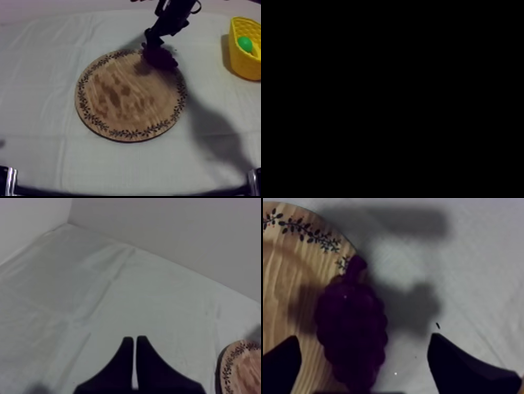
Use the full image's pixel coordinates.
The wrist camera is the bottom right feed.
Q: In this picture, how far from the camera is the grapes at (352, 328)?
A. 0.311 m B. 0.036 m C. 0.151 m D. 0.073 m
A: C
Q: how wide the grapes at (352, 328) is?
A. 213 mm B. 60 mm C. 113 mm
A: B
